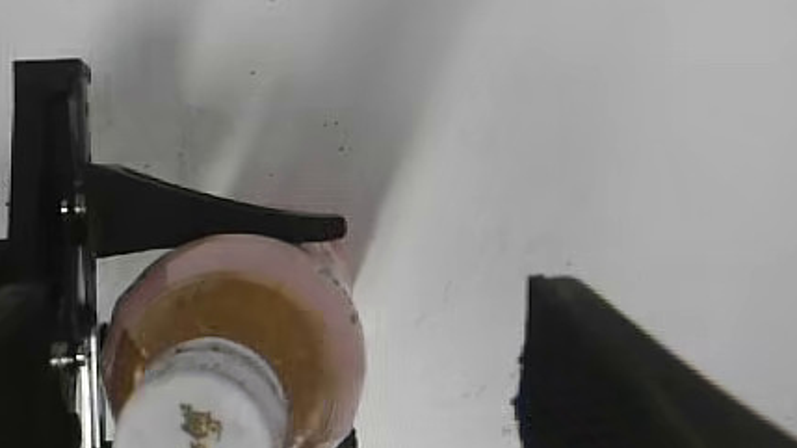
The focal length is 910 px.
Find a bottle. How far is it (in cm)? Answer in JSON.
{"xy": [233, 350], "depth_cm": 17.3}
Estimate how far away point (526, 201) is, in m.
0.37
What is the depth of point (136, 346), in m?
0.20
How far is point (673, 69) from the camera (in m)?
0.37
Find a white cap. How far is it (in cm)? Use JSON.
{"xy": [201, 424], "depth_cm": 15.7}
